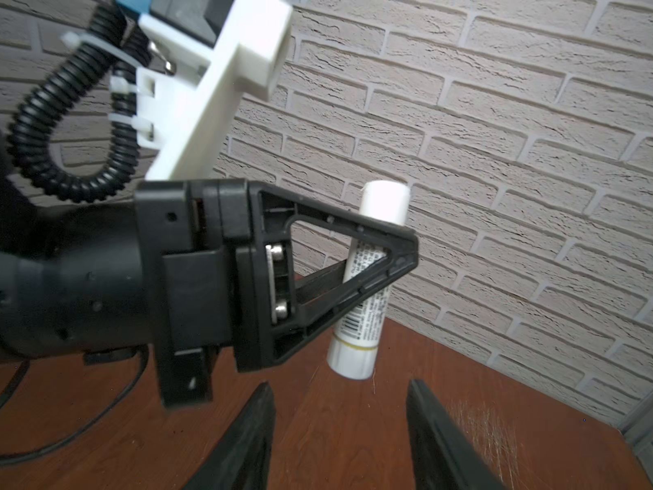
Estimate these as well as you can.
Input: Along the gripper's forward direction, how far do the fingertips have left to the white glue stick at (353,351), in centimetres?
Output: 3.6
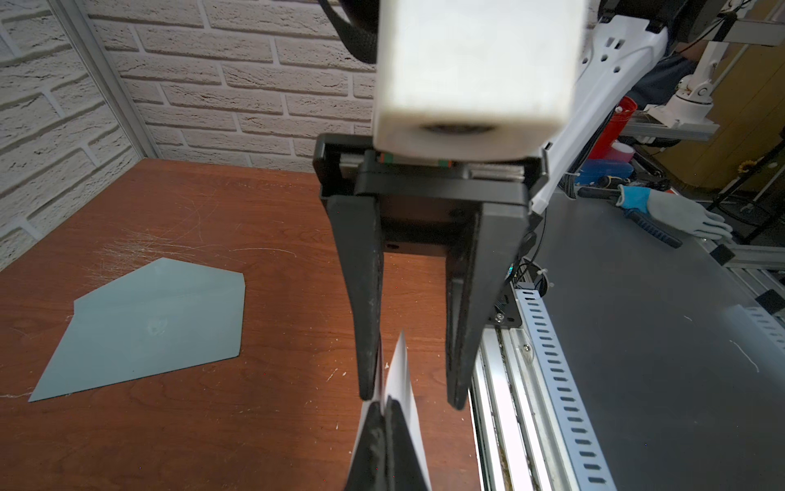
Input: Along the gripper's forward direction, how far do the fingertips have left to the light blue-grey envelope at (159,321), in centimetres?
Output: 24.9
